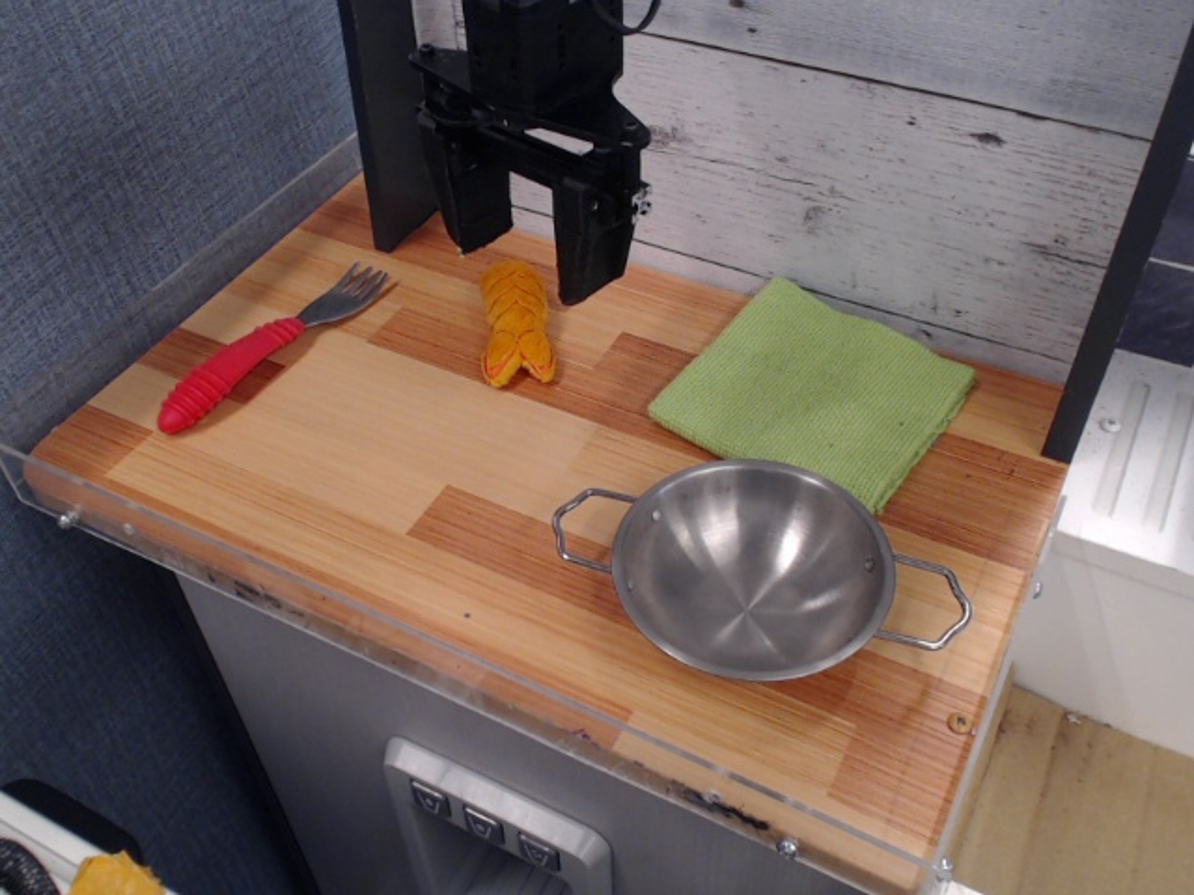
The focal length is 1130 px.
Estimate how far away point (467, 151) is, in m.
0.400
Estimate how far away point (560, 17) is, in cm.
34.7
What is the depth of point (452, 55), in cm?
39.3
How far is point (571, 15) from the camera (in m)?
0.351
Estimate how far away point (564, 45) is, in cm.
35.4
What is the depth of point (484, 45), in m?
0.354
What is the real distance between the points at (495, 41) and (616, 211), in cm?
6.3
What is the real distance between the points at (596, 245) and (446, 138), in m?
0.064
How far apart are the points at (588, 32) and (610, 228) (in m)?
0.063
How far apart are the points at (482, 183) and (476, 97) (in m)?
0.047
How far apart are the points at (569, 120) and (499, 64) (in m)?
0.028
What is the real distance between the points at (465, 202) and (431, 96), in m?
0.038
